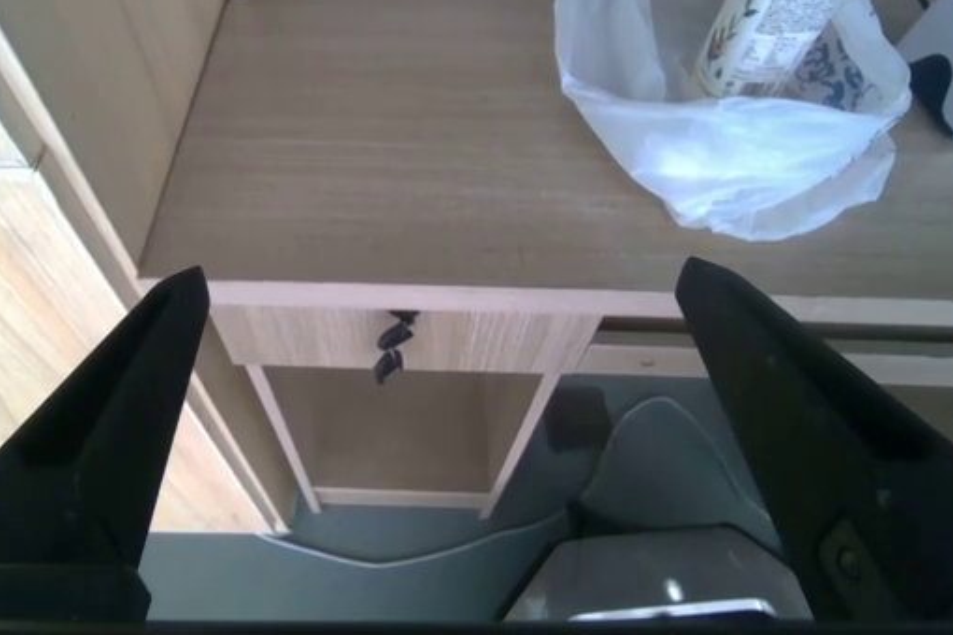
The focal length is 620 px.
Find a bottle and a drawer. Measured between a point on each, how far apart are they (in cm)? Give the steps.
Bottle: pixel (783, 0), depth ≈ 40.8 cm
Drawer: pixel (277, 337), depth ≈ 48.4 cm
Difference in the image plane ≈ 41.5 cm
Depth difference = 48.4 - 40.8 = 7.6 cm
Straight-line distance = √(difference in the image plane² + depth difference²) = √(41.5² + 7.6²) = 42.2 cm
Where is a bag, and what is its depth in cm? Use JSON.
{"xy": [759, 165], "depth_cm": 37.3}
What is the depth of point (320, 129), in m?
0.473
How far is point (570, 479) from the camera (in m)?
1.035
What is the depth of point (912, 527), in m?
0.073
